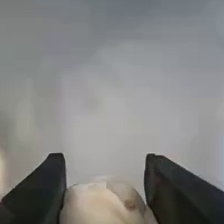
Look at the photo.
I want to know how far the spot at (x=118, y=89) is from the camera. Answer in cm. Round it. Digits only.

18

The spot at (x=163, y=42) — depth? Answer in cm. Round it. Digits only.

18

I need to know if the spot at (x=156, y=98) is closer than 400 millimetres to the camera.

Yes.

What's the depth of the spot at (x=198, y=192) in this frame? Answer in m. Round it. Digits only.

0.08

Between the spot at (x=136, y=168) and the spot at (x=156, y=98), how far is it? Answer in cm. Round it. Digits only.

4

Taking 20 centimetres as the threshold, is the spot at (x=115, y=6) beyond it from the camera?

No.

